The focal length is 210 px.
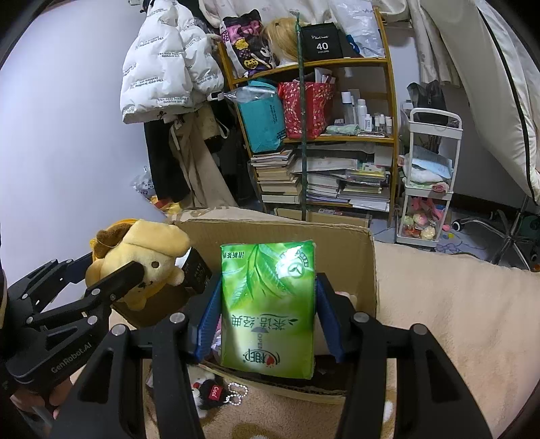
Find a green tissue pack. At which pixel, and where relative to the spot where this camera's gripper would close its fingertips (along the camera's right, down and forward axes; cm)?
[268, 304], offset (-0.1, 0.2, -3.3)

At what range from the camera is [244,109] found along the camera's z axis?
0.782 metres

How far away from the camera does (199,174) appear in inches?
41.00

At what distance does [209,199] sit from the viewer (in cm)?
112.9

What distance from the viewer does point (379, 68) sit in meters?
0.670

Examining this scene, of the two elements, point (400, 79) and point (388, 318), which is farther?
point (400, 79)

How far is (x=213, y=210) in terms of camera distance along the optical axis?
514mm

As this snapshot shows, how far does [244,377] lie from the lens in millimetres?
100

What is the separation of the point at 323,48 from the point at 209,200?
0.956 m

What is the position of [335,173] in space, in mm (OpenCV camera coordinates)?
(304, -231, 894)

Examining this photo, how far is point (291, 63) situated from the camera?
682 millimetres

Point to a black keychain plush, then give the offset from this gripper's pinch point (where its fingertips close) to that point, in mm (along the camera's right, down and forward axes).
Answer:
(210,391), offset (-60, 130, 22)

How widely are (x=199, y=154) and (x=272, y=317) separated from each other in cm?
102.4

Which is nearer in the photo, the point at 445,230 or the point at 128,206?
the point at 445,230

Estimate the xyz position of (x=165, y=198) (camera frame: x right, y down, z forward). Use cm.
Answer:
(-55.5, -13.8, 102.0)

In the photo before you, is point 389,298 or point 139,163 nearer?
point 389,298

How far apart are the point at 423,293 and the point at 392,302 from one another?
0.049 meters

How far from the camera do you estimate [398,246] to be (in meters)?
0.296

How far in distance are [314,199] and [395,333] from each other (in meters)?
0.952
